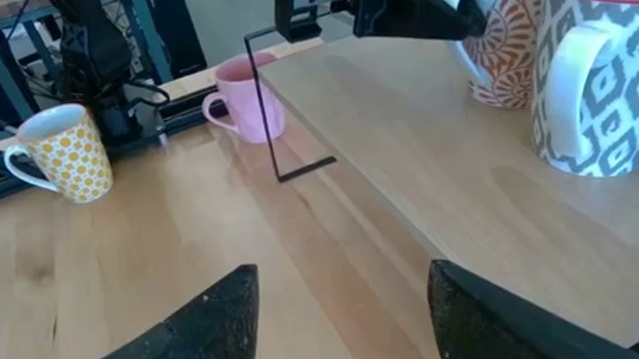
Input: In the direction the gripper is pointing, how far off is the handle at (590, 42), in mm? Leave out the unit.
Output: 141
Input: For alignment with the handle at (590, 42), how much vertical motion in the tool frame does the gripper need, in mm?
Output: 57 up
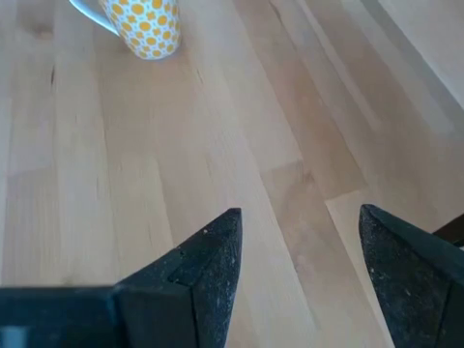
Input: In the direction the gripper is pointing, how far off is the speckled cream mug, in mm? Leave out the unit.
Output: 258
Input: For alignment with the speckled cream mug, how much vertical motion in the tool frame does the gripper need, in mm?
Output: 91 up
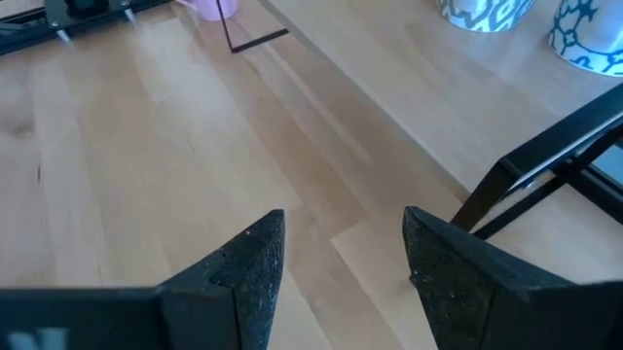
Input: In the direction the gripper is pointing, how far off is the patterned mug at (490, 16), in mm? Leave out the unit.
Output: 156
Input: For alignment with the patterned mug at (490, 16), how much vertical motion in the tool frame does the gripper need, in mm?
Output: 83 up
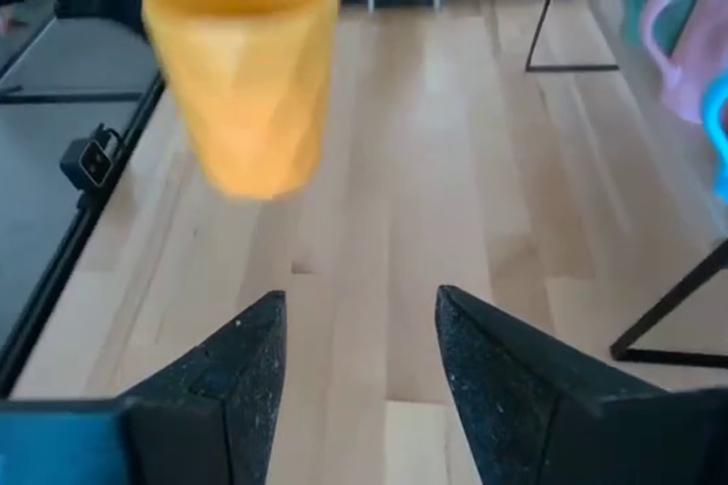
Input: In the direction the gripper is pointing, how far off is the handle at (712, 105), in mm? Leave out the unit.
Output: 129
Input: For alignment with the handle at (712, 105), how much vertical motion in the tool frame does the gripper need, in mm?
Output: 43 up
